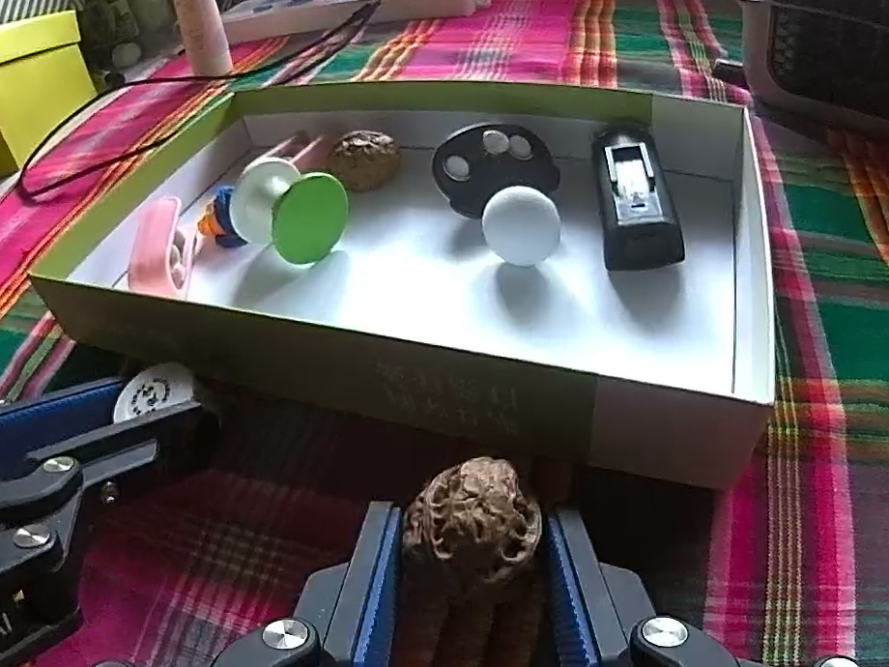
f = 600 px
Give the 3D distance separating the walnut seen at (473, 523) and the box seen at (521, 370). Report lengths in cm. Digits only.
3.6

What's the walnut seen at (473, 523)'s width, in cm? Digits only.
2.5

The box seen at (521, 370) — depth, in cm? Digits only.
12.4

